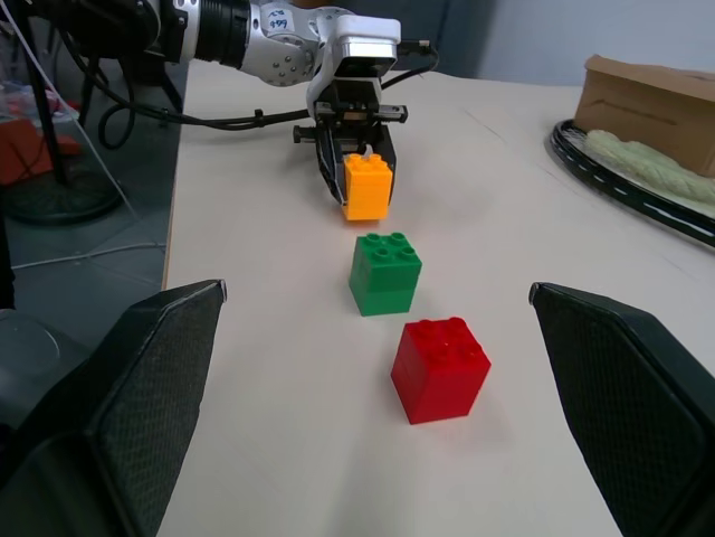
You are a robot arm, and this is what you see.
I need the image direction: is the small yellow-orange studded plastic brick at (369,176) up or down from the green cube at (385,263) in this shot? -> up
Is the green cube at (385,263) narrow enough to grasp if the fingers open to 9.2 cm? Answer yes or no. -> yes
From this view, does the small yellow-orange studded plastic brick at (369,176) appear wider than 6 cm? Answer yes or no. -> no
